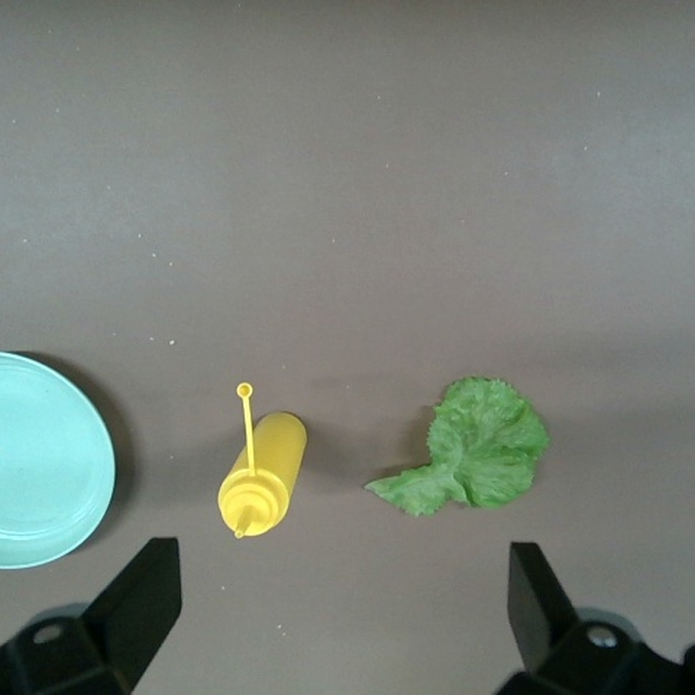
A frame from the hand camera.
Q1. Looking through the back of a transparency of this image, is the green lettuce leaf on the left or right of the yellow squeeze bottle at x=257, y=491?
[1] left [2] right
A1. 1

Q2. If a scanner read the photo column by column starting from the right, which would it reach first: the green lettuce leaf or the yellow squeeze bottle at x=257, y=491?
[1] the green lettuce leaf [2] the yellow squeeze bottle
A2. 1

